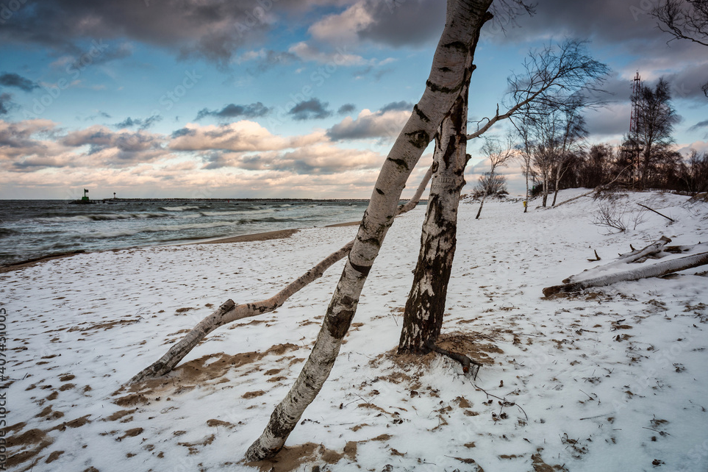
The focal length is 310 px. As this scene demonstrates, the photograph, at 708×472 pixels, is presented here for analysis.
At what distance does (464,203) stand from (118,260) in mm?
50868

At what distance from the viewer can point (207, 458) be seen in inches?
96.0

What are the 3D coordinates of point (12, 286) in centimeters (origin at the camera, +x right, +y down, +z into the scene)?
(-983, 145, 884)

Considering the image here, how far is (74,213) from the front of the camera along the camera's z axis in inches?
1426

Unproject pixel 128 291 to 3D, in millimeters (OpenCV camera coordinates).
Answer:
(-5829, 1436, 7955)

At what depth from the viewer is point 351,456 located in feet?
7.67

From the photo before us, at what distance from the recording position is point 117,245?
17.0 metres

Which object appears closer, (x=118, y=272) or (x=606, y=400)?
(x=606, y=400)

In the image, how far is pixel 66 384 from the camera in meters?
3.69

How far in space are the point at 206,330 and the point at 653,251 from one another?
7.57 m

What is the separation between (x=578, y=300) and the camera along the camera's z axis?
190 inches

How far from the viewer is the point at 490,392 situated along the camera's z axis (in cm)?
287

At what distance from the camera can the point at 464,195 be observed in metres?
71.8

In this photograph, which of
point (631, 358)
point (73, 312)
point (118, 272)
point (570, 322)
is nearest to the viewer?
point (631, 358)

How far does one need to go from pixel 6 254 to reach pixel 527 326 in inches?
812

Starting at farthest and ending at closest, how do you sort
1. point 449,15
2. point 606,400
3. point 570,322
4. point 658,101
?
point 658,101 → point 570,322 → point 606,400 → point 449,15

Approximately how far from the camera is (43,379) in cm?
381

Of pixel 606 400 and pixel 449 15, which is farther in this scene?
pixel 606 400

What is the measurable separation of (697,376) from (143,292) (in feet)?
31.6

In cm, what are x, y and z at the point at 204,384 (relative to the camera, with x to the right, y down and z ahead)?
(-176, 174, 361)

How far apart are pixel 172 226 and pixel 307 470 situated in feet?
94.6

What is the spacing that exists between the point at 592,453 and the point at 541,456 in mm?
335
